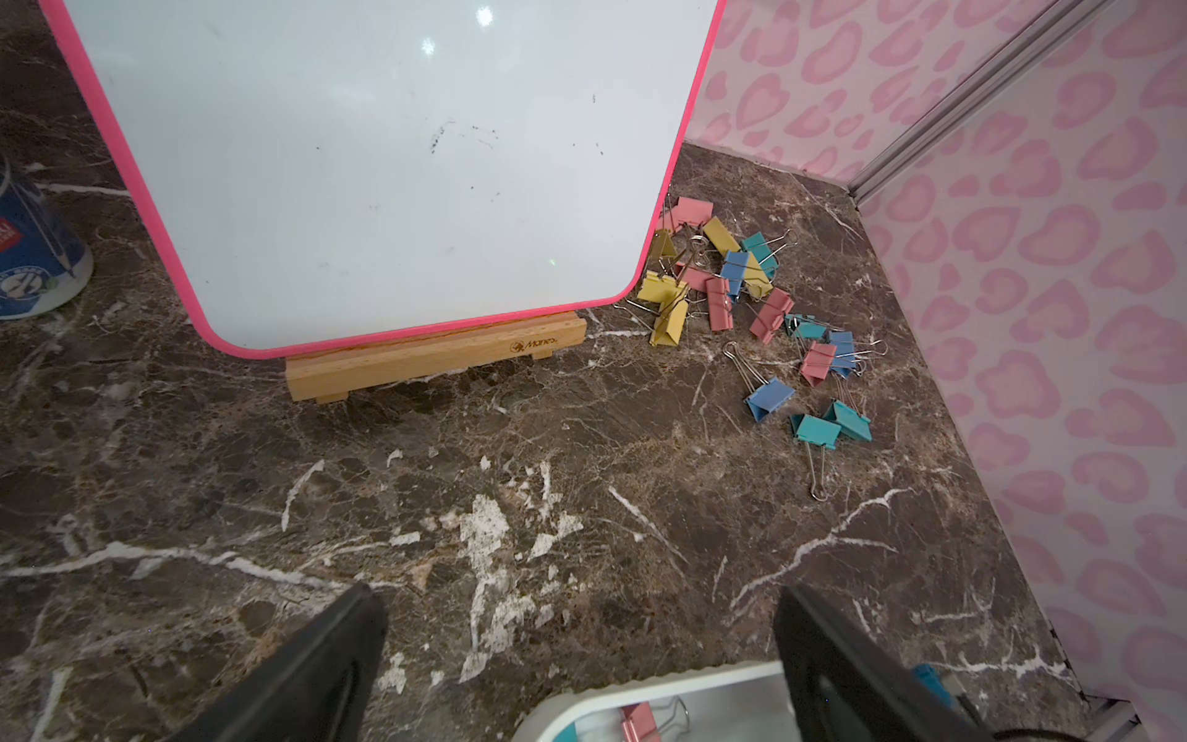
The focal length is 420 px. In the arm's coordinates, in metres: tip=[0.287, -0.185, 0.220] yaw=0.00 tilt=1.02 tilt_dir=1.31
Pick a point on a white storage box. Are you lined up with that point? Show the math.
White storage box: pixel (641, 690)
Spot straight below the gripper: (456, 608)
Gap right in the picture ≈ 0.093 m
Gap up in the picture ≈ -0.037 m
Picture right, in the arm's axes = (cos(yaw), sin(yaw)) = (cos(0.00), sin(0.00)) = (1.000, 0.000)
Picture up, in the arm's axes = (-sin(yaw), cos(yaw)) = (0.000, 1.000)
Move = gap right · picture right + gap up · picture up = 0.093 · (1.000, 0.000) + (-0.037) · (0.000, 1.000) = (0.093, -0.037) m
New position = tip + move = (0.287, -0.185) + (0.093, -0.037) = (0.380, -0.222) m
Distance to move = √(0.093² + (-0.037)²) = 0.100 m
Lined up (within 0.02 m)? 0.100 ≥ 0.02, so no
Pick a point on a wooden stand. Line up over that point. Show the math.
Wooden stand: pixel (437, 360)
Spot straight below the gripper: (456, 608)
Gap right in the picture ≈ -0.037 m
Gap up in the picture ≈ 0.131 m
Picture right, in the arm's axes = (cos(yaw), sin(yaw)) = (cos(0.00), sin(0.00)) = (1.000, 0.000)
Picture up, in the arm's axes = (-sin(yaw), cos(yaw)) = (0.000, 1.000)
Move = gap right · picture right + gap up · picture up = -0.037 · (1.000, 0.000) + 0.131 · (0.000, 1.000) = (-0.037, 0.131) m
New position = tip + move = (0.287, -0.185) + (-0.037, 0.131) = (0.250, -0.054) m
Distance to move = √((-0.037)² + 0.131²) = 0.136 m
Lined up before moving (within 0.02 m)? 0.136 ≥ 0.02, so no
